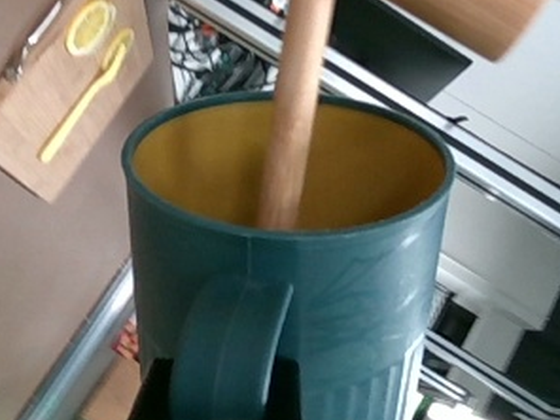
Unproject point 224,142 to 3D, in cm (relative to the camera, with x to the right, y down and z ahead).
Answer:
(-1.6, -1.9, 20.7)

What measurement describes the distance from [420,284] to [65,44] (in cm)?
57.9

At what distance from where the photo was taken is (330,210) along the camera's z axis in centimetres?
22.5

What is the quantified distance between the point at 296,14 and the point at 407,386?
0.322 ft

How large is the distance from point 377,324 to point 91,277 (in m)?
1.54

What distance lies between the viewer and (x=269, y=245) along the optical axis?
151mm

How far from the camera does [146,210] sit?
0.528 ft

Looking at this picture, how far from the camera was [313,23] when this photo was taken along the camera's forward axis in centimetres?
15.3

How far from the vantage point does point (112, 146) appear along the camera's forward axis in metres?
1.14

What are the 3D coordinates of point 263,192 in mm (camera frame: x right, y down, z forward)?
(-4, -5, 189)

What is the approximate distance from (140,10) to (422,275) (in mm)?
710

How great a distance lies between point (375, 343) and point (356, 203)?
0.197 feet

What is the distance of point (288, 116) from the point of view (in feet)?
0.56

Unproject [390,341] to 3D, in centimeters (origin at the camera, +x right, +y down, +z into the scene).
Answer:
(2.5, 3.0, 17.3)

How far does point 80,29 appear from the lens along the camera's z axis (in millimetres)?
681

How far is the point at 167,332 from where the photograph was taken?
0.17 meters

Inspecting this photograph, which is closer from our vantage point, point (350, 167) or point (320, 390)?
point (320, 390)

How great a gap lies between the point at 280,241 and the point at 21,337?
51.73 inches

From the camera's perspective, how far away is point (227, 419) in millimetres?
138
